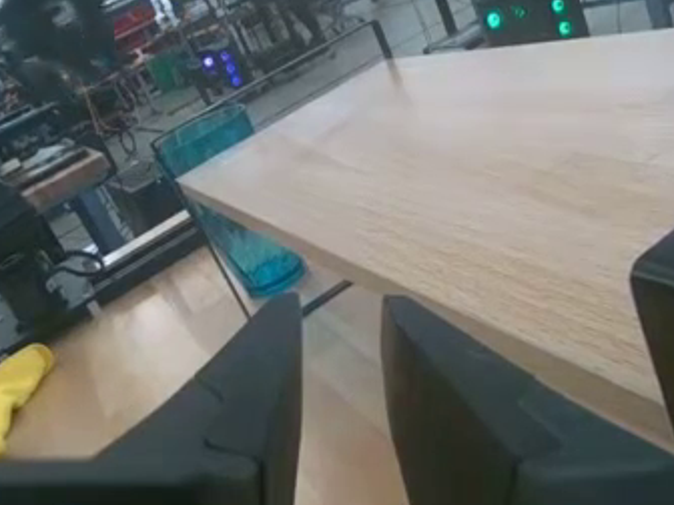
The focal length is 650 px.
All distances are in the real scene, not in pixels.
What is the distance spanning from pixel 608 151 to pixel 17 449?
0.502 metres

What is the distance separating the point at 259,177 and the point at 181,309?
0.988 feet

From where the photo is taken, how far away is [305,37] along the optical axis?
321.6 cm

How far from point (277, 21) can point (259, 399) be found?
132.47 inches

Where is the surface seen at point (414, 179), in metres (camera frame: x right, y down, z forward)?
(0.032, -0.030, 0.273)

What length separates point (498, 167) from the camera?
0.248 meters

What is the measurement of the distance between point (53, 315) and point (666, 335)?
2.313 ft

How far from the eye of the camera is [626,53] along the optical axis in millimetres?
307

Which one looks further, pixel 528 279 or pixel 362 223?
pixel 362 223

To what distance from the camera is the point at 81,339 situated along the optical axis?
0.680 meters

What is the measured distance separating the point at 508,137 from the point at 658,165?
0.254ft

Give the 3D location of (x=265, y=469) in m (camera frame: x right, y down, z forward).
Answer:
(-0.007, 0.020, 0.060)

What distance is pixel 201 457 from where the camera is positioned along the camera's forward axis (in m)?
0.057

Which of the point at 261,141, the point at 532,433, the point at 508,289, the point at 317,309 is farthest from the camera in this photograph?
the point at 317,309

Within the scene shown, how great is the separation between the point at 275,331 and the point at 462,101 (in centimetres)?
28.2

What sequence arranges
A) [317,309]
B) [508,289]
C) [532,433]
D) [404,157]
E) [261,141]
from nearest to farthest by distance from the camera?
[532,433]
[508,289]
[404,157]
[261,141]
[317,309]

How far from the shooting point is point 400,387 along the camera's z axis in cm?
9.8

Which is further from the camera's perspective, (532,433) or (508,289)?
(508,289)

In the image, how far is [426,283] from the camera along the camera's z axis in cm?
19.4

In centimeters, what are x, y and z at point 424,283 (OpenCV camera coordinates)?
(2.5, 0.9, 19.4)

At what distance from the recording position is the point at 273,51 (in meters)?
3.231

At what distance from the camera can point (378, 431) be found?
0.380 meters

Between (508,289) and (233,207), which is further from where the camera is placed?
(233,207)
